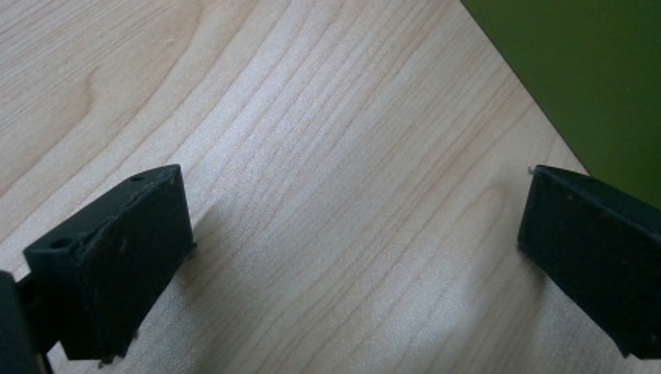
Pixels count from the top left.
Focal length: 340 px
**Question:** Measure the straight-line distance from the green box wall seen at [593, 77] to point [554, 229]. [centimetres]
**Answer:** 4.3 cm.

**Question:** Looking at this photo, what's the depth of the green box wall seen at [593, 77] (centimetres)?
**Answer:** 8.6 cm.

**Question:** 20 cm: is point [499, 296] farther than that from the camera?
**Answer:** No.

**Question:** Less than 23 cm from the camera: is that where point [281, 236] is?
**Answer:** Yes.

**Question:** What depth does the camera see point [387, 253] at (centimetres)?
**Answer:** 9.3 cm.

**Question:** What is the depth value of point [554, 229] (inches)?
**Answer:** 3.0 in.

